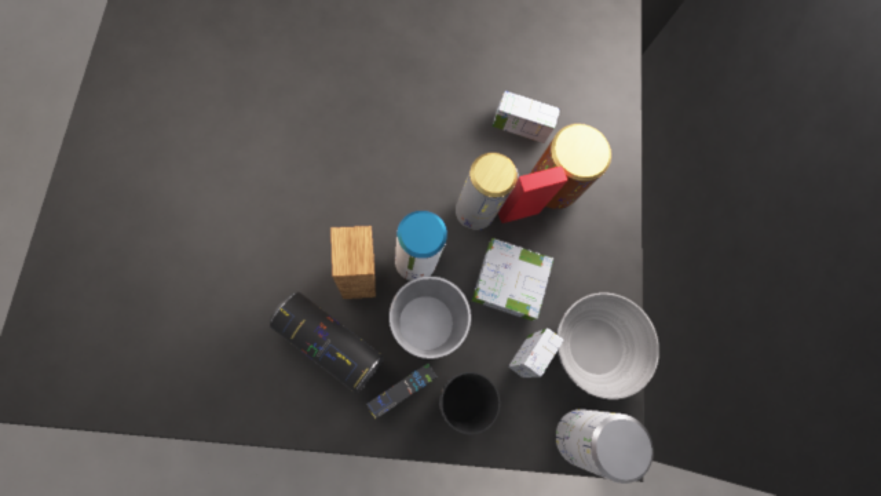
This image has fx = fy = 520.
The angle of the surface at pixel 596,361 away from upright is 90 degrees.
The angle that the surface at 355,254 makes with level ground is 0 degrees.
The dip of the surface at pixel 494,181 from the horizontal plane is 0 degrees.
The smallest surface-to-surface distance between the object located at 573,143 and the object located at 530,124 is 0.026 metres.
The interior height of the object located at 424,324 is 0.063 metres.
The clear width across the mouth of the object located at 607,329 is 0.123 metres.
